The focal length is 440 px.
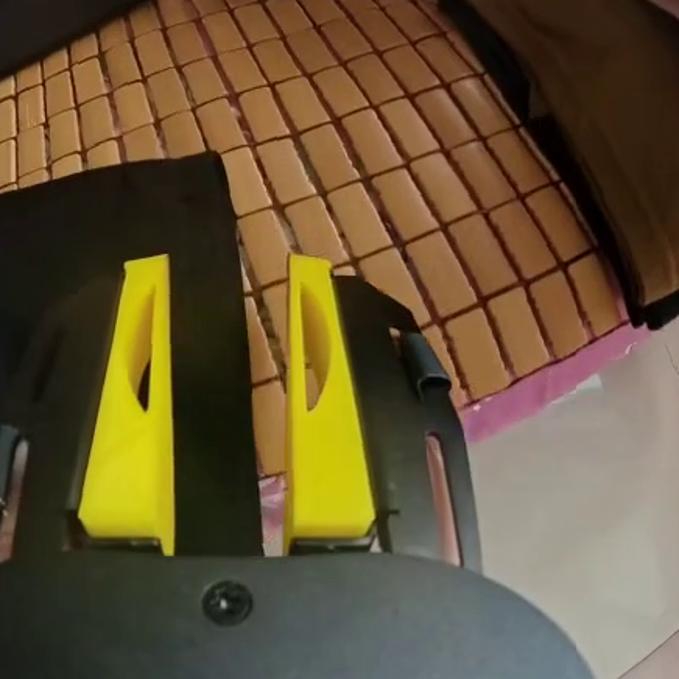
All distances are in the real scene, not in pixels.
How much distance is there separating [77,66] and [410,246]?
0.795 feet

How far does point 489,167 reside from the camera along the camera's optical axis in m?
0.209

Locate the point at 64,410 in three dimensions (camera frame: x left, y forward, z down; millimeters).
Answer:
(48, 68, 15)

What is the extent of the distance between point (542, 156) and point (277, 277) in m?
0.154

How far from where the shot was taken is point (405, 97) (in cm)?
21.7

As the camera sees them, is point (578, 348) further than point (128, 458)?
Yes

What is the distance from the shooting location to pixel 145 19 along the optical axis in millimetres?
221

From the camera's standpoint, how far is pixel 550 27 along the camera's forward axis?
18.3 cm

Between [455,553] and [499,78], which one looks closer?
[455,553]

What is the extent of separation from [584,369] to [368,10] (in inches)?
9.56

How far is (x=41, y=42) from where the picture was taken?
208mm

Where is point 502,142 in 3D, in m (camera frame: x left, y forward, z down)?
(-0.091, 0.212, -0.098)

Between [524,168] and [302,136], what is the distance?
0.117m

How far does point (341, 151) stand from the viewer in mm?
207

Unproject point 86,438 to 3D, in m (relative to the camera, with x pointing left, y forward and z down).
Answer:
(0.041, 0.065, 0.018)

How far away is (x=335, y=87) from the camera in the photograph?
21.5 cm

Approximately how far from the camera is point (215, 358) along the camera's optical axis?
0.592 feet

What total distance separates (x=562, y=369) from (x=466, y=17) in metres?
0.202

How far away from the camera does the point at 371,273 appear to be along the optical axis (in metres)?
0.196

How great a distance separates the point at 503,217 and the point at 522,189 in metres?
0.020

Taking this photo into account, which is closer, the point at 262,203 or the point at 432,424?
the point at 432,424
